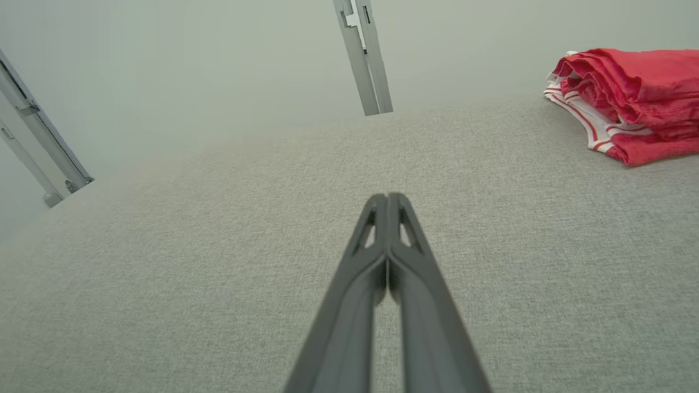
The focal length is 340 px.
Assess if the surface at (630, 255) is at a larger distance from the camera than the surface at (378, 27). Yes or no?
No
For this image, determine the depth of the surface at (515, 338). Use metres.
It's 0.191 meters away.
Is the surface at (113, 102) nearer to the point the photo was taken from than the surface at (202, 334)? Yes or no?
No
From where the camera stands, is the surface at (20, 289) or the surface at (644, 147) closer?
The surface at (644, 147), it seems.
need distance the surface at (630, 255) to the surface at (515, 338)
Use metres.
Around 0.095 meters, point to point.
